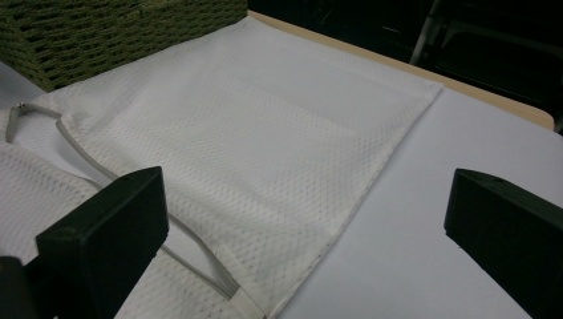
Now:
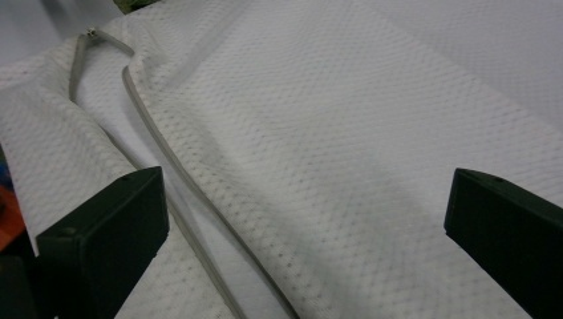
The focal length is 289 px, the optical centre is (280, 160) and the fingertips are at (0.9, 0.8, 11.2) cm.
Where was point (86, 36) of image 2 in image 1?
[17, 108]
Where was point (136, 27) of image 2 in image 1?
[61, 98]
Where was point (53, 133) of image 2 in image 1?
[2, 166]
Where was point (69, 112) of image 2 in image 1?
[15, 150]
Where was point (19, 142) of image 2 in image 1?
out of view
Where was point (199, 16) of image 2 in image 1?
[111, 88]
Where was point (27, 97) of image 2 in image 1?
out of view
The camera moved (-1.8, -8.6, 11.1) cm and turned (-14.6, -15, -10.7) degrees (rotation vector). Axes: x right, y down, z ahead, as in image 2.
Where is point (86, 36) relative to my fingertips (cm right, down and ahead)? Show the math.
In image 1: (17, 108)
Lens distortion: small
Without the rotation = (17, 108) rotated by (14.6, 15, 10.7) degrees = (133, 4)
Disparity in x = 133 - 86 = 47 px
Pixels from centre = 133 - 280 = -147 px
Depth = (focal length * move right - pixels from centre * move ahead) / disparity = (289 * (-1.8) - (-147) * 11.1) / 47 = (-520.2 - (-1631.7)) / 47 = 1111.5 / 47 = 23.6 cm
Right of the camera ~ -16.0 cm
Down from the camera ~ -10.2 cm
From the fingertips = (right, down, depth) - fingertips = (-16.0, -10.2, 23.6) - (0.9, 0.8, 11.2) = (-16.9, -11.0, 12.4) cm
Between the fingers? no
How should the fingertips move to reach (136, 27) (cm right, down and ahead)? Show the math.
In image 1: (61, 98)
Lens distortion: small
Without the rotation = (61, 98) rotated by (14.6, 15, 10.7) degrees = (167, -2)
Disparity in x = 167 - 136 = 31 px
Pixels from centre = 167 - 280 = -113 px
Depth = (focal length * move right - pixels from centre * move ahead) / disparity = (289 * (-1.8) - (-113) * 11.1) / 31 = (-520.2 - (-1254.3)) / 31 = 734.1 / 31 = 23.7 cm
Right of the camera = (x - centre x) * depth / focal length = (136 - 280) * 23.7 / 289 = -11.8 cm
Down from the camera = (y - centre y) * depth / focal length = (27 - 160) * 23.7 / 289 = -10.9 cm
From the fingertips = (right, down, depth) - fingertips = (-11.8, -10.9, 23.7) - (0.9, 0.8, 11.2) = (-12.7, -11.7, 12.5) cm
Between the fingers? no
